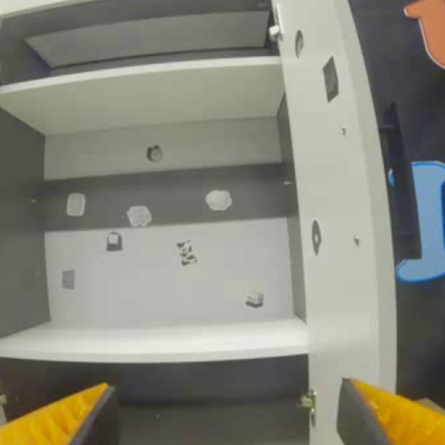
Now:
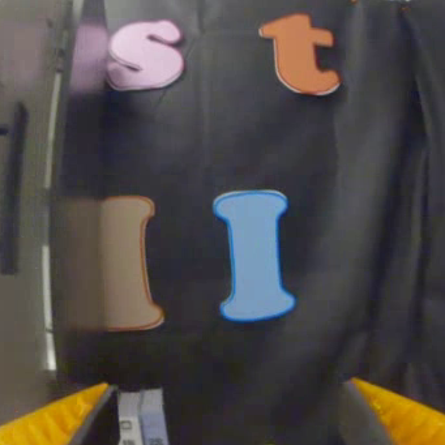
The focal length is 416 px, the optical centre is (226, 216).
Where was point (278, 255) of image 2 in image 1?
[443, 220]
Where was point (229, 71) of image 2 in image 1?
[382, 48]
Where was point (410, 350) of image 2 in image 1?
out of view
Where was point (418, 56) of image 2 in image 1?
out of view
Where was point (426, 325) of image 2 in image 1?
out of view
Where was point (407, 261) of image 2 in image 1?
out of view
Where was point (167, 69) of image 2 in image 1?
hidden
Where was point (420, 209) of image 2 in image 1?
out of view
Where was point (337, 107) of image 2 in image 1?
out of view
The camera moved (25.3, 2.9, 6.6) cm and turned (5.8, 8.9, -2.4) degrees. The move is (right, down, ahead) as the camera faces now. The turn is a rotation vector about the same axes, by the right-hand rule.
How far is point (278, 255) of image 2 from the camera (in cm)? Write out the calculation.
In image 1: (443, 220)
Lens distortion: too large to triangulate
Depth by eye ≈ 88.5 cm
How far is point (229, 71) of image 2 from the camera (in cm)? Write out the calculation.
In image 1: (382, 48)
Lens distortion: too large to triangulate
Depth by eye ≈ 93.3 cm
